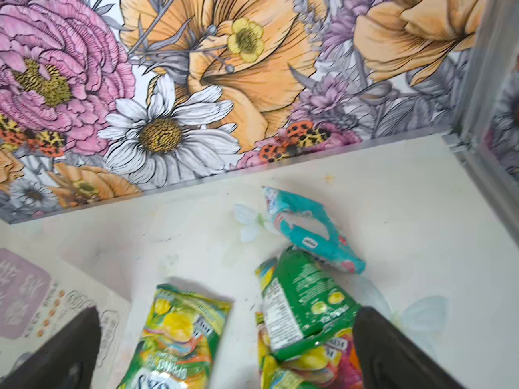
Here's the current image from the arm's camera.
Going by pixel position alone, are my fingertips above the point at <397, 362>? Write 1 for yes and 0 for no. 1
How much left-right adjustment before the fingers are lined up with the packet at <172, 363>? left: 7.2 cm
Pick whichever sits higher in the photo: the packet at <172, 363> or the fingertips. the fingertips
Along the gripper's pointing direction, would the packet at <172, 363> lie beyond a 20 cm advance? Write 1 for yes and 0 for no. 0
